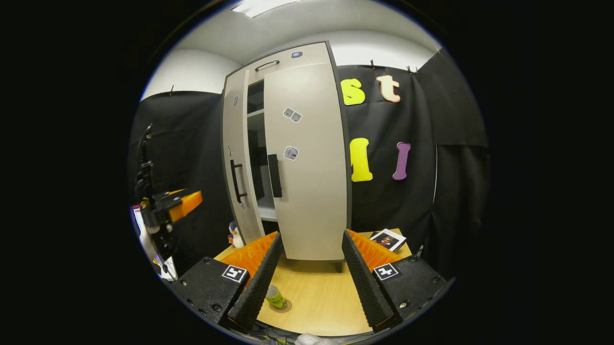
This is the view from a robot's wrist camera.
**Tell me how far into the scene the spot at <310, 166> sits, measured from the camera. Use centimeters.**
42.7

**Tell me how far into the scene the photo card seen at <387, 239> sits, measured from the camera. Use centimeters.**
56.2

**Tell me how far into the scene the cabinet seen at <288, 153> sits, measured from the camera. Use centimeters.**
42.6

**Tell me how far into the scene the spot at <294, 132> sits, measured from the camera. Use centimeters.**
40.9

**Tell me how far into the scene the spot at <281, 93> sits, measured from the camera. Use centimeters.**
38.4

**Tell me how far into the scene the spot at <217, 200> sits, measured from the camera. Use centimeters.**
93.2

